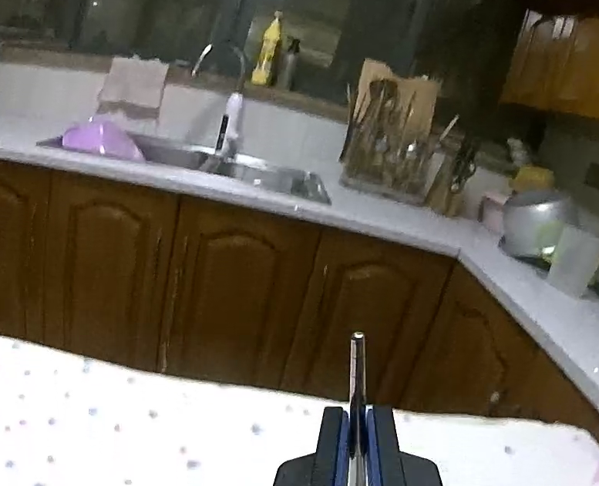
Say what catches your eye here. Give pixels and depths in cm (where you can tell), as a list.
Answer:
- thin metal utensil (358, 367)
- dotted white cloth (5, 471): 29.2 cm
- utensil rack (398, 140): 149.3 cm
- sink (237, 163)
- white counter (576, 317): 89.0 cm

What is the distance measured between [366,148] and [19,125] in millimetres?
1149

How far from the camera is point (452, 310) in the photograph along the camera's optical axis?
1.16 m

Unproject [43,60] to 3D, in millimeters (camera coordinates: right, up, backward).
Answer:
(-962, 700, -1504)

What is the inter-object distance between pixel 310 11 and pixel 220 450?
1669 mm

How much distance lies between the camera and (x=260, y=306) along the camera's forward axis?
4.027 ft

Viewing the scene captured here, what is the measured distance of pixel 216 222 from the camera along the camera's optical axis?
1155 mm

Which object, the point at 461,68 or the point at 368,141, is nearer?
the point at 368,141

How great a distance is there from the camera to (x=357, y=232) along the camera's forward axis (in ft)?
3.88

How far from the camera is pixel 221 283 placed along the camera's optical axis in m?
1.20

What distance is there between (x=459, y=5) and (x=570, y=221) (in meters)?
1.03

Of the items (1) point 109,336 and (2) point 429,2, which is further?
(2) point 429,2

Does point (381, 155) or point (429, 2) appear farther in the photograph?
point (429, 2)

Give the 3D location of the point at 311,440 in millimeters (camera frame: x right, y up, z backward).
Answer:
(8, -184, -418)

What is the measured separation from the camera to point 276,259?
119.2 centimetres

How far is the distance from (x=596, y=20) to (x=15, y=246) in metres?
1.79

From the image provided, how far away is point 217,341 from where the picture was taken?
4.108 feet

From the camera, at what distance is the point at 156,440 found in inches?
14.87
